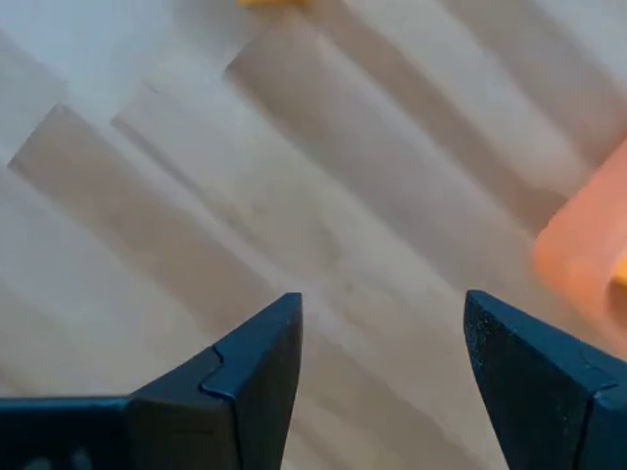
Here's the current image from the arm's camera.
Does the left half of the photo contain more or less of the orange bin at pixel (x=601, y=235) than the right half? -> less
Where, left or right, would the orange bin at pixel (x=601, y=235) be in a left-right mirrored copy of the picture? -> left
